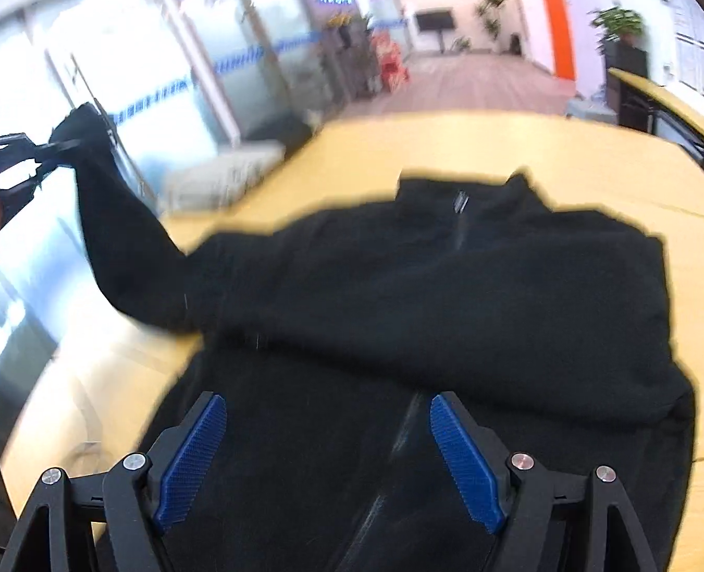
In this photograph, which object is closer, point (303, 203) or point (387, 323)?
point (387, 323)

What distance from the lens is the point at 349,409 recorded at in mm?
241

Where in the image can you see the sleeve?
(119,239)

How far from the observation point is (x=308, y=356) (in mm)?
286

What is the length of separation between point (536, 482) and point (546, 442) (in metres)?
0.16

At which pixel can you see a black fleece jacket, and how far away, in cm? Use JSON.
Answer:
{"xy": [447, 322], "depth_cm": 26.9}

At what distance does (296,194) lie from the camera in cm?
56.4

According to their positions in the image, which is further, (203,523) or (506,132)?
(506,132)

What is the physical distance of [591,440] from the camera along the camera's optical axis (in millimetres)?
167

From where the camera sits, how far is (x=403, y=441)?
0.21 meters

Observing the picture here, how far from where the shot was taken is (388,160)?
0.56 meters

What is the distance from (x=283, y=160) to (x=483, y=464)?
0.74 m

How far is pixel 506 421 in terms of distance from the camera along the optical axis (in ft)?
0.66

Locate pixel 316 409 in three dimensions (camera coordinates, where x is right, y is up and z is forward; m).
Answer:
(-0.029, -0.101, 0.248)

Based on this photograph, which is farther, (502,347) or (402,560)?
(502,347)

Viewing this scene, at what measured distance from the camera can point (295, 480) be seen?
207 millimetres

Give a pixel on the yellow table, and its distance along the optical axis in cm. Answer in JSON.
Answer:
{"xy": [447, 140], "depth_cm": 57.6}

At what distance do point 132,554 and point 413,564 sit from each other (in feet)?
0.62

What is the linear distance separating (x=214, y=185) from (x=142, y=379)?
1.435ft

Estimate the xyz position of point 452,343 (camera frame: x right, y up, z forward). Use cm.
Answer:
(8.3, -4.6, 25.4)
